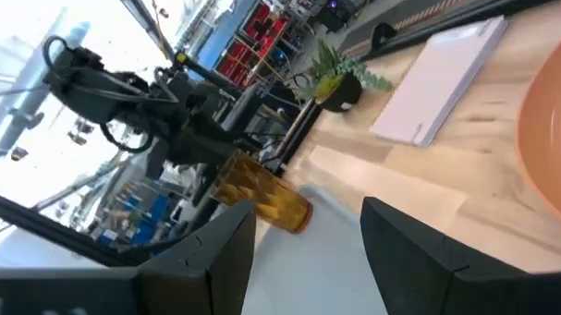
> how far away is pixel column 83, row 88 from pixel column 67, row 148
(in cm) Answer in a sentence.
As the crow flies, pixel column 67, row 148 to pixel column 83, row 88 is 458.4 centimeters.
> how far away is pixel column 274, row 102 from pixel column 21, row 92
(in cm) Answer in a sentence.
As the crow flies, pixel column 21, row 92 to pixel column 274, row 102 is 314.8 centimeters.
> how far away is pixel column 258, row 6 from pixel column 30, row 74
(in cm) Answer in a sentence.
As the crow flies, pixel column 30, row 74 to pixel column 258, row 6 is 320.4 centimeters.
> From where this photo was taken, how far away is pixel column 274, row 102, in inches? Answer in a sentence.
The camera is separated from pixel column 274, row 102 by 63.2 inches.
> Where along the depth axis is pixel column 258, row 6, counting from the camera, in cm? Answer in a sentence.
Seen from the camera, pixel column 258, row 6 lies at a depth of 479.2 centimeters.
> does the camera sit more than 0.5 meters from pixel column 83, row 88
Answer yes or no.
no
